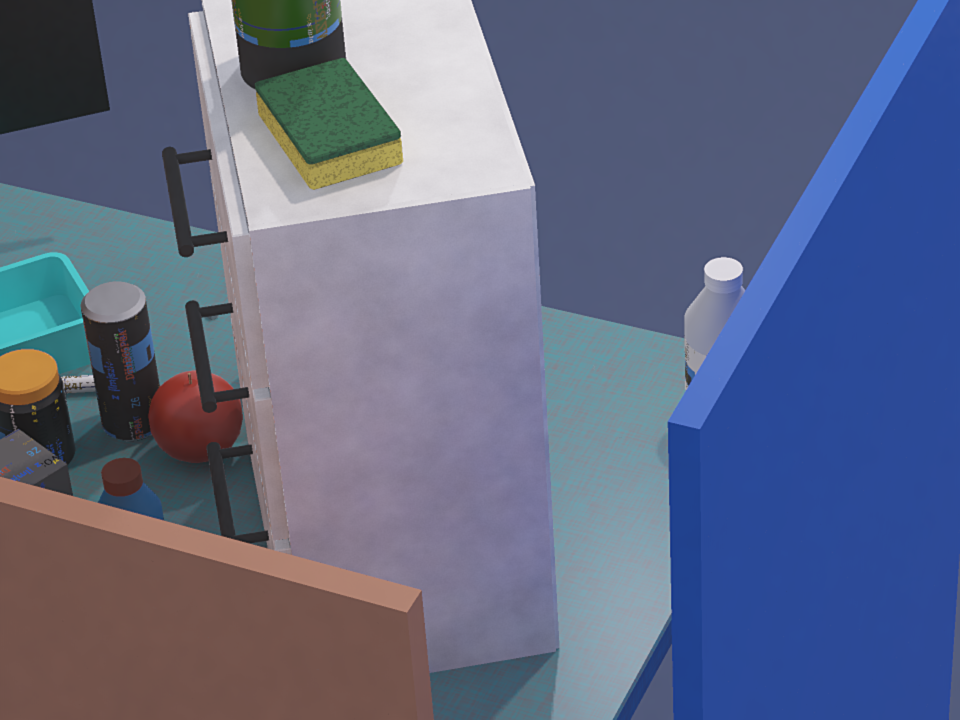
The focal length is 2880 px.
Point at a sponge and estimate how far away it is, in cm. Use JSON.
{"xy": [329, 123], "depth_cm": 194.2}
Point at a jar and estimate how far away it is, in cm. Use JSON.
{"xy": [35, 401], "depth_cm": 232.5}
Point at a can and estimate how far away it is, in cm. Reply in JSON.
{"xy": [121, 358], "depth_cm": 234.8}
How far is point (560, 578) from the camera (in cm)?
225.0
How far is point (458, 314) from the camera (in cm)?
197.1
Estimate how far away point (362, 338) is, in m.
1.969
